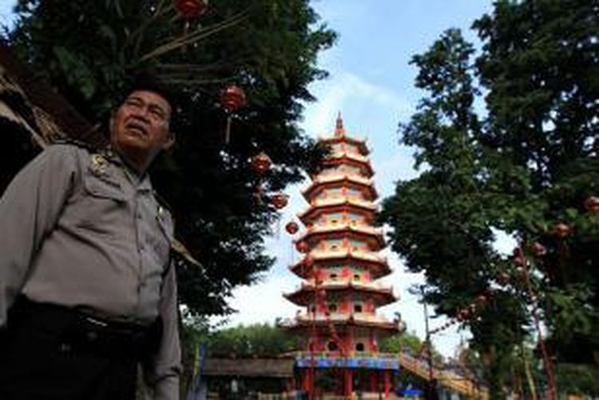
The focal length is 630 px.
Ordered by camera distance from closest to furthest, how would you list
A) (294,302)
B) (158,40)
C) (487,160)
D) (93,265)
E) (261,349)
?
(93,265) < (158,40) < (487,160) < (294,302) < (261,349)

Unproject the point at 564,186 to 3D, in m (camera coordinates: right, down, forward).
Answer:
(7.68, -0.38, 18.33)

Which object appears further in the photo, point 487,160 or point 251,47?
point 487,160

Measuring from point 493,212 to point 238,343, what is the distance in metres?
39.9

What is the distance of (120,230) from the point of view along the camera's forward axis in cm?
220

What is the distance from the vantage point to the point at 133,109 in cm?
242

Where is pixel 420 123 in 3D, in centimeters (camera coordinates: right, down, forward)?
(404, -255, 2111)

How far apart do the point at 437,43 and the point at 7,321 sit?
2241 centimetres

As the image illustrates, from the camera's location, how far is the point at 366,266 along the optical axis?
43.9 m

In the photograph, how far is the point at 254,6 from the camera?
27.8ft

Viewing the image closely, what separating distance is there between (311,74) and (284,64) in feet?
15.0

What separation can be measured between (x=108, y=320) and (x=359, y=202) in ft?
142

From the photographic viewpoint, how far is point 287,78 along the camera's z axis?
41.1ft

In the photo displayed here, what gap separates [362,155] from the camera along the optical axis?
155 ft

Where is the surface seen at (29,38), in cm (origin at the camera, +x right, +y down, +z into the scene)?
(-374, -223, 873)

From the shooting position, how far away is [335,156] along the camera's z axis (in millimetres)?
43938

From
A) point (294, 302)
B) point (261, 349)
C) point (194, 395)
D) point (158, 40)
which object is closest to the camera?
point (158, 40)

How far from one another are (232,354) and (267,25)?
76.7ft

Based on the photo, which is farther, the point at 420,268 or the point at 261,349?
the point at 261,349

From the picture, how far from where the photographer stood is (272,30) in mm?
9039

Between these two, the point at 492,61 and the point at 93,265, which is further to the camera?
the point at 492,61

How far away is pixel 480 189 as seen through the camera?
18.9 metres

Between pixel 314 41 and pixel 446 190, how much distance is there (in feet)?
27.8
